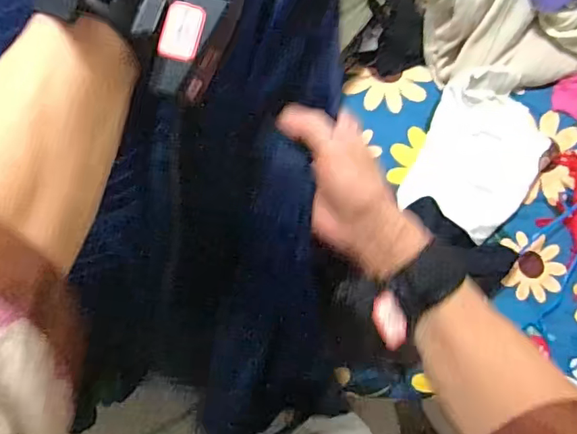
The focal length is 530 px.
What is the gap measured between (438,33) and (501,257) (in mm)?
373

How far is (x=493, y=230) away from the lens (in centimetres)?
85.7

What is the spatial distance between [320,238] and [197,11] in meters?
0.183

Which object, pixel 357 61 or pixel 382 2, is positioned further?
pixel 357 61

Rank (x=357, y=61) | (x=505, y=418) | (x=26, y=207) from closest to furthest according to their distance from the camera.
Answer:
(x=26, y=207), (x=505, y=418), (x=357, y=61)

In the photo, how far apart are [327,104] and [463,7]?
21.56 inches

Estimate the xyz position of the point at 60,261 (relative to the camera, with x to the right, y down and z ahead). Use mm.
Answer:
(-109, 19, 256)

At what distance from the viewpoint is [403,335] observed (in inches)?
14.00

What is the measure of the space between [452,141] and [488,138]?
2.48 inches

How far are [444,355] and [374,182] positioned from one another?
0.128 m

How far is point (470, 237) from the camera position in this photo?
0.844 m

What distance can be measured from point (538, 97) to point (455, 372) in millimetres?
689

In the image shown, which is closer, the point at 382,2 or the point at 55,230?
the point at 55,230

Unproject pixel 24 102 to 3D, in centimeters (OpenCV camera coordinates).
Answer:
(-11.9, -5.3, 23.5)

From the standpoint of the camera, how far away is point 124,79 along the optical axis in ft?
0.875

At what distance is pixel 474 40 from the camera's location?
83.0 centimetres

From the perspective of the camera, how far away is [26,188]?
228 millimetres

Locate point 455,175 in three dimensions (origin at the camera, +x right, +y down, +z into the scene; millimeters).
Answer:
(279, -75, 871)

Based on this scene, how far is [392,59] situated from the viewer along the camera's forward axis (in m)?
0.900

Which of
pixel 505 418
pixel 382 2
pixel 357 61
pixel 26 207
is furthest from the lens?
pixel 357 61

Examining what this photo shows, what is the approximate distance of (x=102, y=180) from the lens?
27.0 centimetres

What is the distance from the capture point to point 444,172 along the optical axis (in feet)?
2.853
